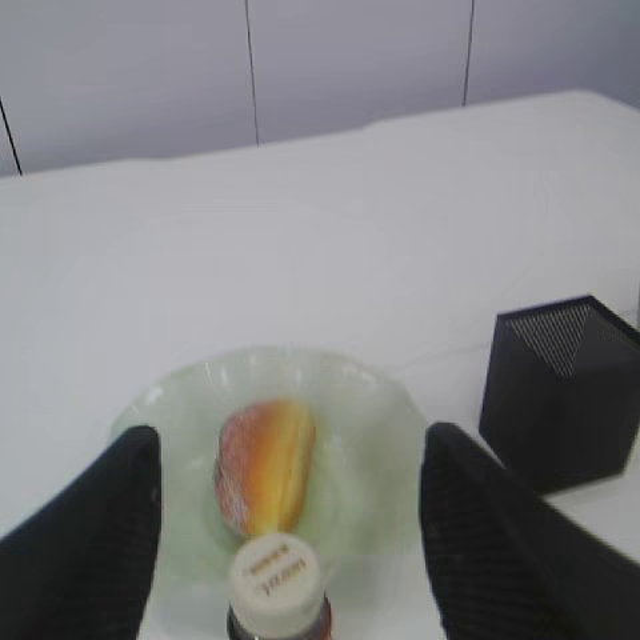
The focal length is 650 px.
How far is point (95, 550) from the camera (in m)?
0.084
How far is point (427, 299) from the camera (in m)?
0.646
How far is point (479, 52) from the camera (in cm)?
117.2
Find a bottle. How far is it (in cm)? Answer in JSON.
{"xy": [279, 600], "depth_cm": 21.4}
